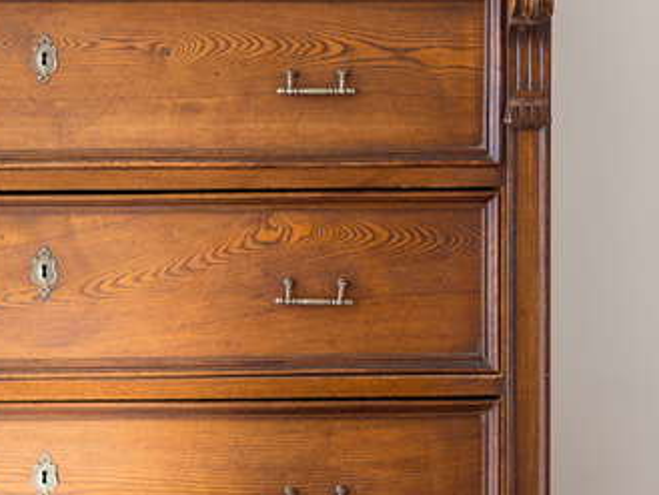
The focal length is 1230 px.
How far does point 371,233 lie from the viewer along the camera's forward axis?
178 centimetres

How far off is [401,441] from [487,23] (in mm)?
621

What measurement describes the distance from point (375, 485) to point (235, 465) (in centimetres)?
21

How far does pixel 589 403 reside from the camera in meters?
2.52

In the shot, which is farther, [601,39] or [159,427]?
[601,39]

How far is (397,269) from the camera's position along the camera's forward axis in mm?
1794

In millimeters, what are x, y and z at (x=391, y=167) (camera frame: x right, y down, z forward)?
(88, -115, 1763)

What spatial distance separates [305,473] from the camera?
1797 millimetres

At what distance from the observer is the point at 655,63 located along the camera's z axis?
8.10 ft

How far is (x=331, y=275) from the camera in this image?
178cm

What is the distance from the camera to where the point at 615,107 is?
8.08 feet

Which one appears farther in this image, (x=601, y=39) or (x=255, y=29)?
(x=601, y=39)

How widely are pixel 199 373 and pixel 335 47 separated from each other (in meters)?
0.51

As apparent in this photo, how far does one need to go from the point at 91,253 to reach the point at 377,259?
16.3 inches

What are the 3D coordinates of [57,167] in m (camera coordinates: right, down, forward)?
(-0.39, -0.11, 1.71)

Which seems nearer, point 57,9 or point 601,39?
point 57,9

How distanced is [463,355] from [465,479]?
7.2 inches

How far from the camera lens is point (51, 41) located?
1701 mm

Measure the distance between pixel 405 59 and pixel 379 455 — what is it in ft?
1.89

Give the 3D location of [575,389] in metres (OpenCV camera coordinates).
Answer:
(0.49, 0.28, 2.52)

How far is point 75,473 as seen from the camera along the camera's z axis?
5.76 feet
